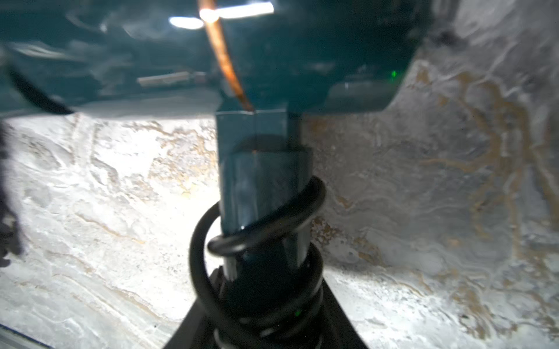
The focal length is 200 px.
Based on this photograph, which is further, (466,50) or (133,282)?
(133,282)

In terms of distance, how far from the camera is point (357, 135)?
97 mm

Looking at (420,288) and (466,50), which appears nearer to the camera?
(466,50)

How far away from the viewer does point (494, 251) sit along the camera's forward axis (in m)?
0.093

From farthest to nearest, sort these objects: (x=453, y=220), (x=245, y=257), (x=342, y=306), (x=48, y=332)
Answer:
(x=48, y=332), (x=342, y=306), (x=453, y=220), (x=245, y=257)

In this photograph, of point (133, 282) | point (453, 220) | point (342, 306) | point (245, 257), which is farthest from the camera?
point (133, 282)

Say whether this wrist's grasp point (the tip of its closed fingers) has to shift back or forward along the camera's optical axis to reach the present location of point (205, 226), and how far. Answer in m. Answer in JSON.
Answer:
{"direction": "back", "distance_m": 0.017}

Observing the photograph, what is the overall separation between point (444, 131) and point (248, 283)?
10.3cm

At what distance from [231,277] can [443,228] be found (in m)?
0.104

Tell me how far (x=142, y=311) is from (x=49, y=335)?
14.7 centimetres

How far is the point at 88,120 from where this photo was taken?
135mm

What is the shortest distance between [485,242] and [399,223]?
38 mm

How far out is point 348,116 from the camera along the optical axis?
0.314 ft

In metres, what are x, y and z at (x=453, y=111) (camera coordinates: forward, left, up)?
(0.086, -0.080, 0.024)

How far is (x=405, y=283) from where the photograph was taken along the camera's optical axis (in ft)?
0.349

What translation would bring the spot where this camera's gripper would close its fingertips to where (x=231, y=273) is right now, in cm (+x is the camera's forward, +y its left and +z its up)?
(-3.0, 1.4, 1.9)

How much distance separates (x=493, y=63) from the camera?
0.079 m

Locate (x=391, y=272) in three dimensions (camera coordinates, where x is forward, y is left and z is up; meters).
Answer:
(0.107, -0.067, -0.052)

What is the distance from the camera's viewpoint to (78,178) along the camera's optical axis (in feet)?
0.487

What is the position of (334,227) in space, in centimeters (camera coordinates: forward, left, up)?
(10.9, -3.6, -3.0)

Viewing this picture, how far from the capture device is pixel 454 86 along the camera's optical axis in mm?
84

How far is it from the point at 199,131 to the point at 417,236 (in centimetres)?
13.0

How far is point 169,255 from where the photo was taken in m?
0.143

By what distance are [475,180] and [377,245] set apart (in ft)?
0.169

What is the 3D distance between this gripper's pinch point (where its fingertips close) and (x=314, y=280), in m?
0.035

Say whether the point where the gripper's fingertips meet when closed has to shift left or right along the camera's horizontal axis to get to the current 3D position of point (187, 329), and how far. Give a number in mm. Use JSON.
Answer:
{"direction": "left", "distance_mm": 25}

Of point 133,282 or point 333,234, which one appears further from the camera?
point 133,282
